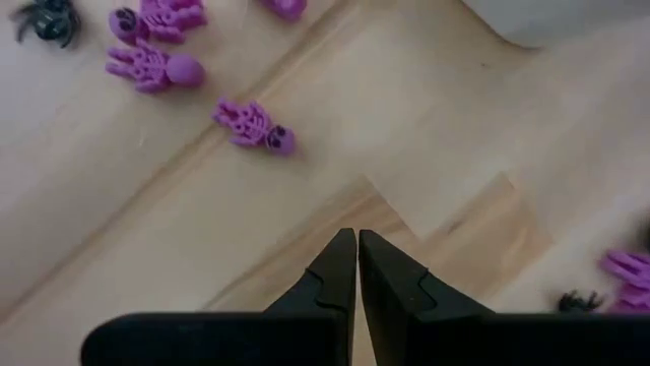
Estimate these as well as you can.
Question: How far must the fingertips go to be at the black spider near <572, 304>, in mm? Leave out the unit.
Answer: 119

Question: lateral offset of the purple skeleton near <247, 120> from the gripper fingers, in mm? Leave out the unit. Use signs: + is right.
Answer: -44

Question: How far is the purple skeleton near <247, 120> from me, looking through this camera, in mm? Leave out the unit.
Answer: 136

